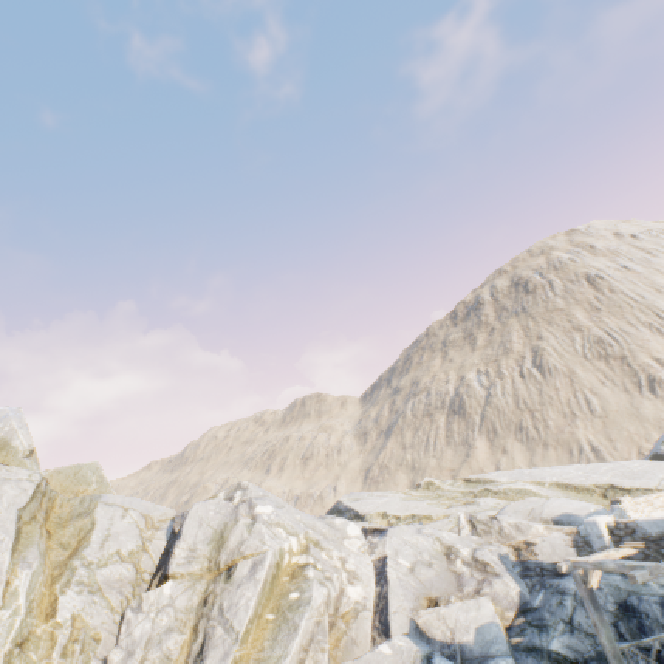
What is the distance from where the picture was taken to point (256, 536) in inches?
635

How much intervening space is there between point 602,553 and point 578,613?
3037mm

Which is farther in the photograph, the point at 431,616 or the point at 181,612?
the point at 431,616

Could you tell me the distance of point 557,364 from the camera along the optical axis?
74785 mm

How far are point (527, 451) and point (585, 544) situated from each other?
1915 inches

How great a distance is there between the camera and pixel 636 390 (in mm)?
64141

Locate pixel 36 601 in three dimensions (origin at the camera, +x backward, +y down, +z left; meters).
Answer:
(-13.65, 7.81, 8.60)

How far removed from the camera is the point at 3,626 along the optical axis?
40.2ft

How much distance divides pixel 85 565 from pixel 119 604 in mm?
1665

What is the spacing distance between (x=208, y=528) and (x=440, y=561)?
848 centimetres

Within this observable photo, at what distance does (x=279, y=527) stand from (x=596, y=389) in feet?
202

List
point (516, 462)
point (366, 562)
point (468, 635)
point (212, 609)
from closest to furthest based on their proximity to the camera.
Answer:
point (212, 609)
point (468, 635)
point (366, 562)
point (516, 462)

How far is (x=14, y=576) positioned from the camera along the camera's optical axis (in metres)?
13.4

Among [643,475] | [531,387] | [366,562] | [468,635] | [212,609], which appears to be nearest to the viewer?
[212,609]

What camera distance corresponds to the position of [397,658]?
12813mm

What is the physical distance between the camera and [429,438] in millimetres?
79293

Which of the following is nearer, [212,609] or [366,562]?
[212,609]

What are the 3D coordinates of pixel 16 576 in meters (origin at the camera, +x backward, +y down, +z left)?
(-13.43, 7.01, 9.08)

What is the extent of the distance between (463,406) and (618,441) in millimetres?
24020

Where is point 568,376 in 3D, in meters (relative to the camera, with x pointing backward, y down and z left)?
(-71.94, 6.18, -32.01)

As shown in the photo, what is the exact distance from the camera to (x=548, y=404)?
229 feet

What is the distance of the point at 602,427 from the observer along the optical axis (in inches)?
2431

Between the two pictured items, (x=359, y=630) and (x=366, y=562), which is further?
(x=366, y=562)
